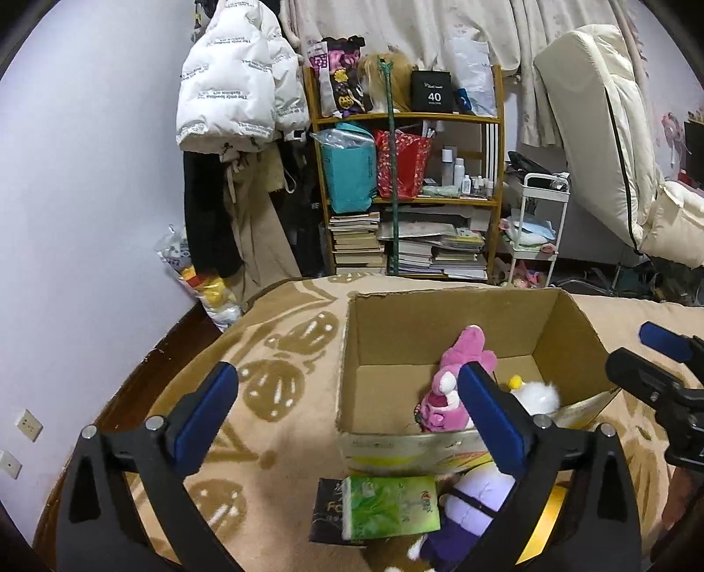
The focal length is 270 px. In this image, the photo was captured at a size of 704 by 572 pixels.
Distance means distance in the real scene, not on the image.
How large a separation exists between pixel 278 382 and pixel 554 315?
35.0 centimetres

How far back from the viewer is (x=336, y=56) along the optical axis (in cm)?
66.3

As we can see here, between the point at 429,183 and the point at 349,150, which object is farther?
the point at 429,183

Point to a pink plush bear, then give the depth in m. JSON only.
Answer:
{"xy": [443, 396], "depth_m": 0.218}

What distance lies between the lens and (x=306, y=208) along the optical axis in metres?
1.089

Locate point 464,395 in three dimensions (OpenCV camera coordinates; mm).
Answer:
(48, 45, 100)

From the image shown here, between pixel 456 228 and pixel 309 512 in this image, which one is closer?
pixel 309 512

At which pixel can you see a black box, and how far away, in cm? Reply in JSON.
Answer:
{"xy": [326, 509], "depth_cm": 16.7}

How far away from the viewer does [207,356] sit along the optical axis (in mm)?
406

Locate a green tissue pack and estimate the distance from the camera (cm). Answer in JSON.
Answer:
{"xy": [388, 506], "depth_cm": 15.1}

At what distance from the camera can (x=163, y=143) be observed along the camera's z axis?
30.78 inches

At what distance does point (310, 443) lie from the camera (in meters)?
0.246

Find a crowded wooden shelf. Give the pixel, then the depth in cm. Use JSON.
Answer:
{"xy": [409, 118], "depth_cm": 80.3}

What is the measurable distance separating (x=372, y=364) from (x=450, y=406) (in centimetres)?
11.9

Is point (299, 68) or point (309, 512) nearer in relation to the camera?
point (309, 512)

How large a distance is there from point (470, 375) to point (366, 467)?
0.140 m

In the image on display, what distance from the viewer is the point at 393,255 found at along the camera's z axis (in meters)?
1.029

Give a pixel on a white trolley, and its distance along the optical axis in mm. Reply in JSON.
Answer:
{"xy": [541, 220], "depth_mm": 877}

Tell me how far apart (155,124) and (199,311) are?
856 millimetres

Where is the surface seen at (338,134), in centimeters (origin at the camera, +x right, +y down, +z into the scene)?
(-3.4, -52.6, 82.9)

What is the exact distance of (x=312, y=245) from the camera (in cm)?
112.2

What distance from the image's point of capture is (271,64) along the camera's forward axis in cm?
59.5

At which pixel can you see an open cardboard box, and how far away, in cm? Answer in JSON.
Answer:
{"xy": [440, 321], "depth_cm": 27.0}
